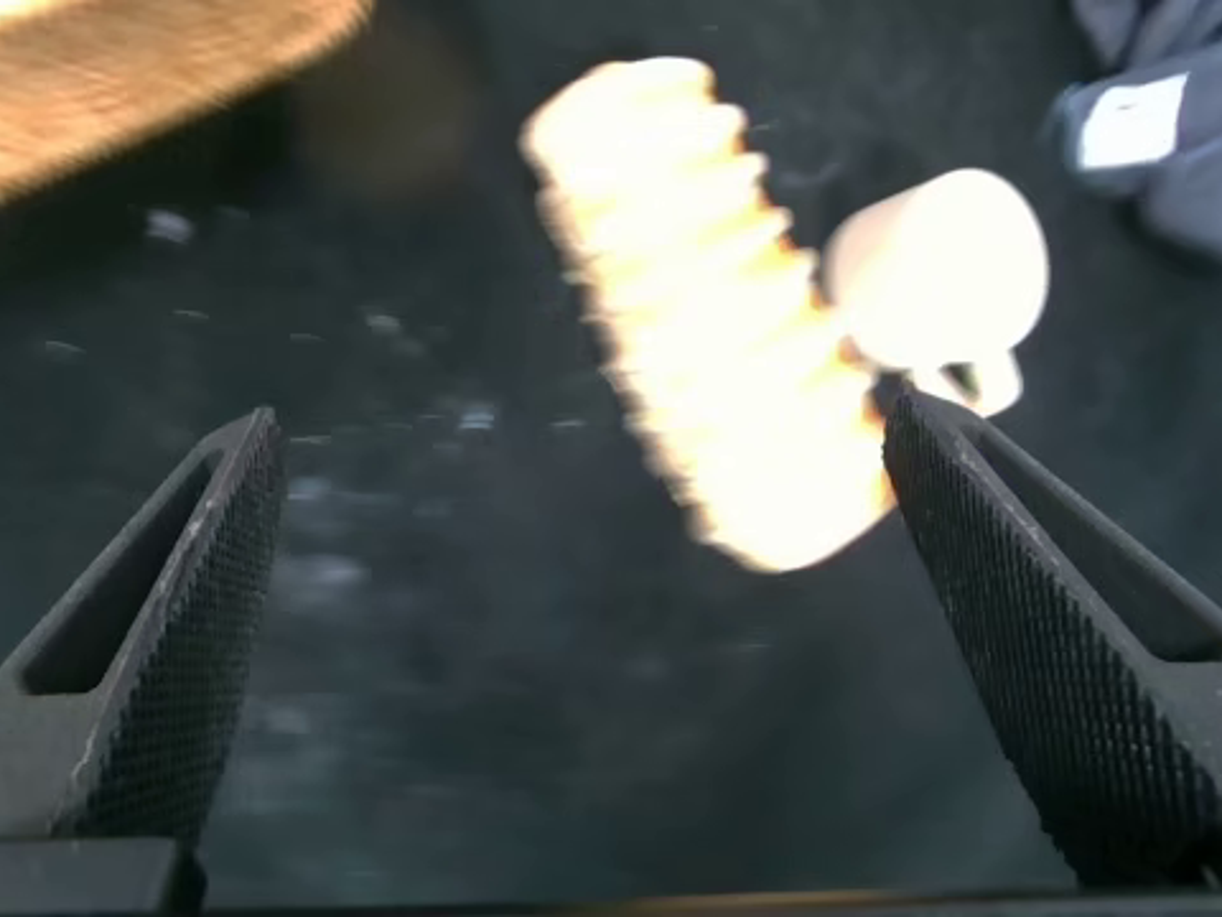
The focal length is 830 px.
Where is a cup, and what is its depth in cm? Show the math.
Location: (943, 255)
Edges: (829, 251), (1043, 307)
Apparent size = sqrt((1043 - 829)^2 + (307 - 251)^2) = 221 px
Physical size: about 6.6 cm
Depth = focal length * physical size / apparent size = 830 * 6.6 / 221 = 24.8 cm
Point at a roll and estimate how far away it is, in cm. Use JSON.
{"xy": [711, 304], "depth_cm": 21.7}
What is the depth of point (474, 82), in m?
0.230
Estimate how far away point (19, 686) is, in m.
0.075
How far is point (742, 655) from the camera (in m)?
0.252
